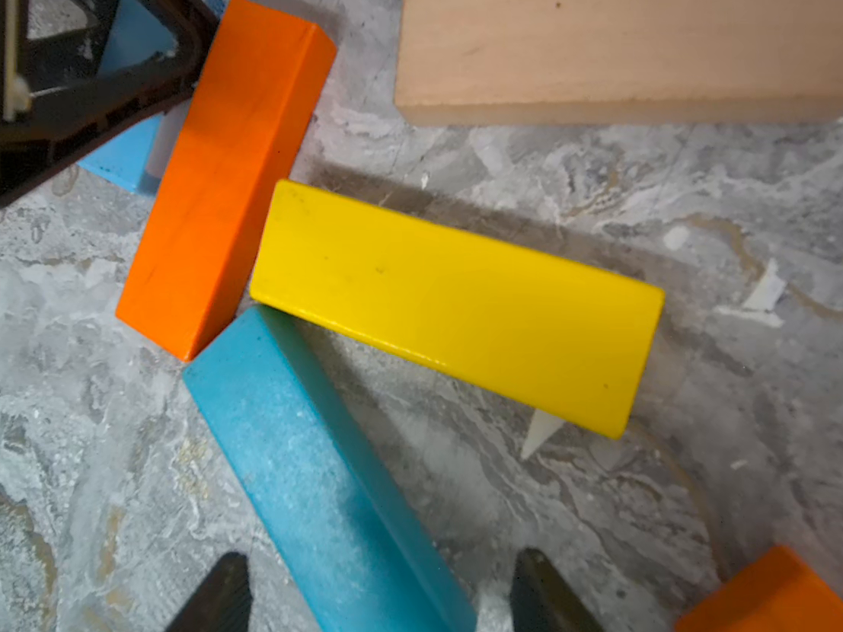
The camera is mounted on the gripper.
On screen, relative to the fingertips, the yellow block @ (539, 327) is higher.
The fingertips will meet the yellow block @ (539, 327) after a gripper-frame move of 1.2 inches right, 1.3 inches up and 1.2 inches forward.
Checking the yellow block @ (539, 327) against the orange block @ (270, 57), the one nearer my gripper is the yellow block.
